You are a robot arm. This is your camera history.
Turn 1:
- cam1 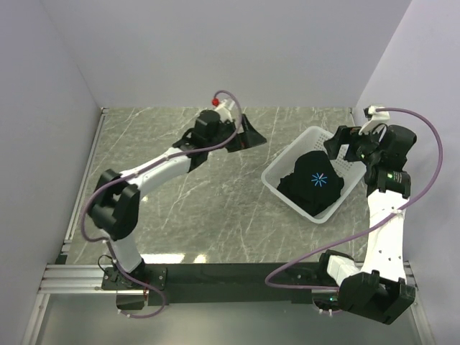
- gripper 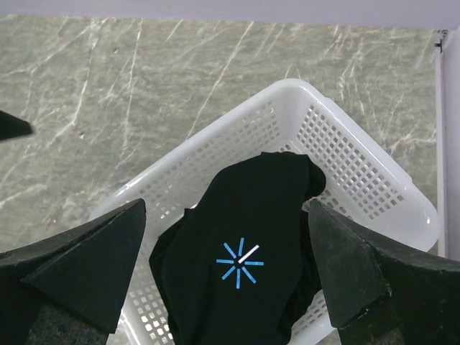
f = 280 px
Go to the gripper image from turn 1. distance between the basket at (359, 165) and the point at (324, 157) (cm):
6.3
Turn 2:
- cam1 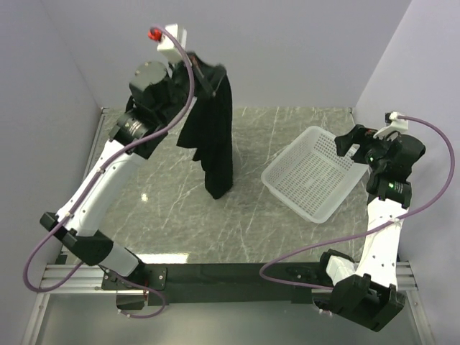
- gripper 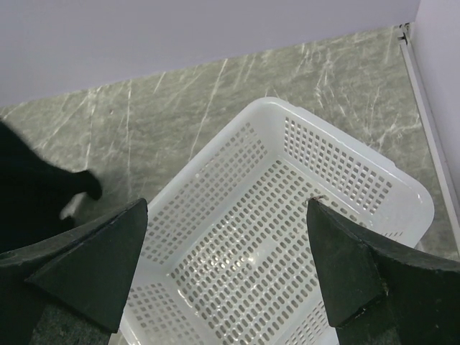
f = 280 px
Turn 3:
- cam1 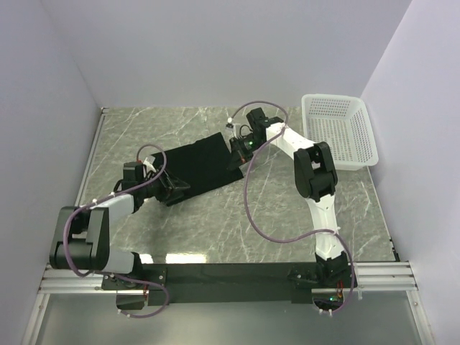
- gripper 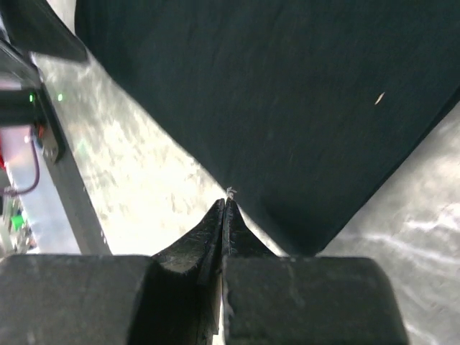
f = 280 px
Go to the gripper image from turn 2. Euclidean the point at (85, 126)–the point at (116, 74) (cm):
14.6
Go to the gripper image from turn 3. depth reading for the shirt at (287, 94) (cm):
14.4
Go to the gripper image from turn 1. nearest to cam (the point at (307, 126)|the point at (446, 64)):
point at (307, 126)
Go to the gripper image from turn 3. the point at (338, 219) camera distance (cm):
14.2
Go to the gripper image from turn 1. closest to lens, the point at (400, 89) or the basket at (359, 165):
basket at (359, 165)
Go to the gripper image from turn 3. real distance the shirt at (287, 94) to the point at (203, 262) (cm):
10.2
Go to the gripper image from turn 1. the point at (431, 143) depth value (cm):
42.7
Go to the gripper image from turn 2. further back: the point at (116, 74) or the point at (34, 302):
point at (116, 74)
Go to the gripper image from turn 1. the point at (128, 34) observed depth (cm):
59.6
